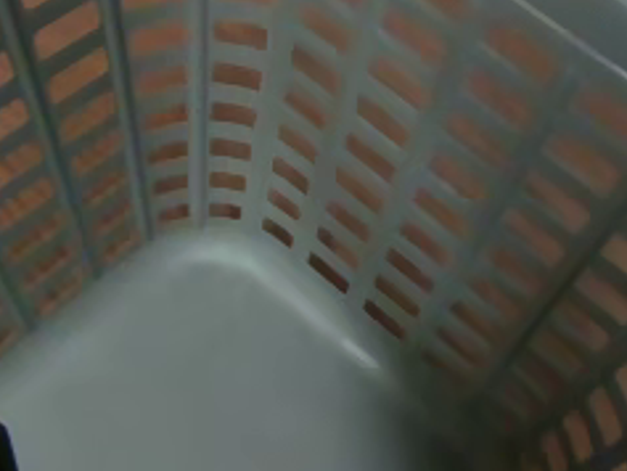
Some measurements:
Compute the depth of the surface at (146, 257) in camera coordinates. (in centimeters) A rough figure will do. around 41 cm
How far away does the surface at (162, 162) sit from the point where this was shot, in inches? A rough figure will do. around 15 in
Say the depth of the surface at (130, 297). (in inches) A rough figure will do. around 16 in
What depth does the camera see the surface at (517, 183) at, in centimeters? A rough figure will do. around 25 cm
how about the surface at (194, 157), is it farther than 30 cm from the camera yes
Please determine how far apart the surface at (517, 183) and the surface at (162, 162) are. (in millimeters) around 169 mm
